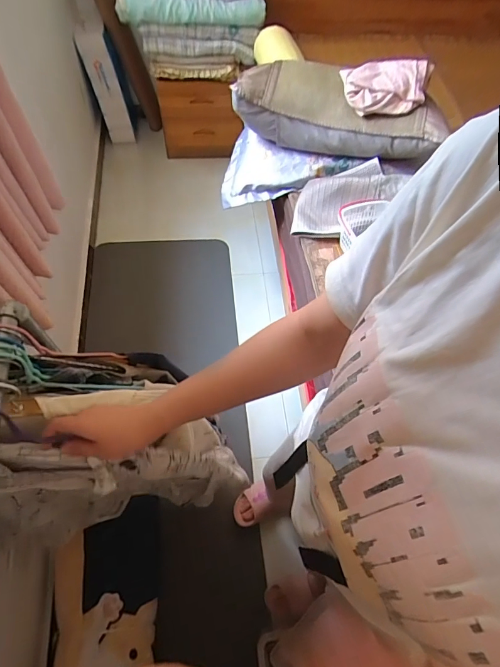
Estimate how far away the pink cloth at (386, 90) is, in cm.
115.9
